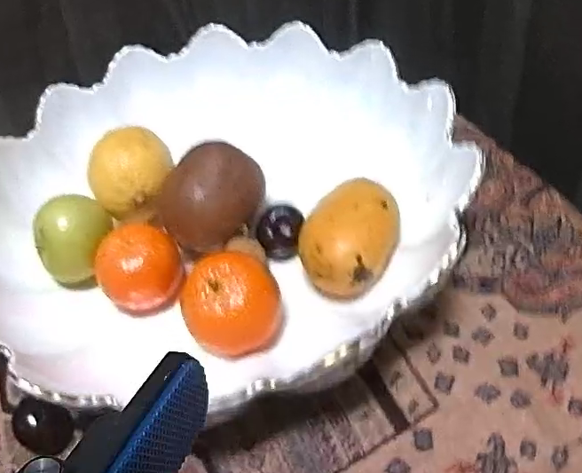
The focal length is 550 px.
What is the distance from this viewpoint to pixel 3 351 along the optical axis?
0.691 feet

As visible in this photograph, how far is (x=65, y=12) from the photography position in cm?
47.2

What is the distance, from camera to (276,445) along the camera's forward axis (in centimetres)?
23.2

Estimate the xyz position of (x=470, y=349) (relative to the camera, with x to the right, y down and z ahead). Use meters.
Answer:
(0.085, 0.055, 0.250)

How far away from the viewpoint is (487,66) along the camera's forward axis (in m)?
0.456

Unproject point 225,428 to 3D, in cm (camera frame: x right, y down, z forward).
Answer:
(-3.3, 8.7, 24.0)

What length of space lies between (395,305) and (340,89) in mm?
186

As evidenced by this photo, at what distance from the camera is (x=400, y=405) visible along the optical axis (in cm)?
23.6

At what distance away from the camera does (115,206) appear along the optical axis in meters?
0.299

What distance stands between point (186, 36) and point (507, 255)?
0.418 metres

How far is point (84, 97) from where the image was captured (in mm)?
352

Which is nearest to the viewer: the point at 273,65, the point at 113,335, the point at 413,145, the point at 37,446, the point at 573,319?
the point at 37,446

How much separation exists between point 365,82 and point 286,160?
71 millimetres

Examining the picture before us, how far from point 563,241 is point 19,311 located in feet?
0.995

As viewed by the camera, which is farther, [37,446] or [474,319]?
[474,319]

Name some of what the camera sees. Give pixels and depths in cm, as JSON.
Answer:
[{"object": "white scalloped bowl", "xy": [247, 69], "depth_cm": 37.1}]

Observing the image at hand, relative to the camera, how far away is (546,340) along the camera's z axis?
245mm

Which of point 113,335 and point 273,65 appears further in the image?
point 273,65
